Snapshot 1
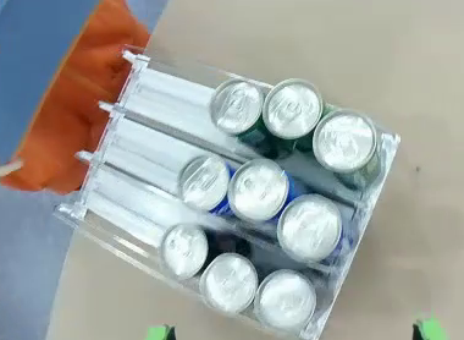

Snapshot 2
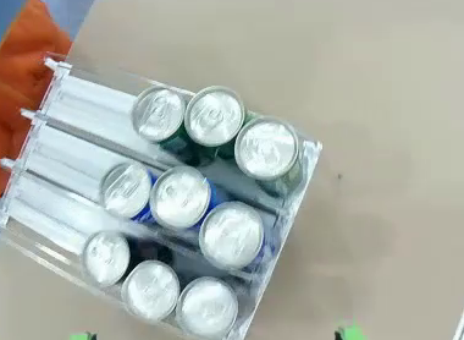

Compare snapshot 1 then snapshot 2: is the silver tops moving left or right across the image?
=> left
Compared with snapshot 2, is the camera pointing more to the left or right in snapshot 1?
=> left
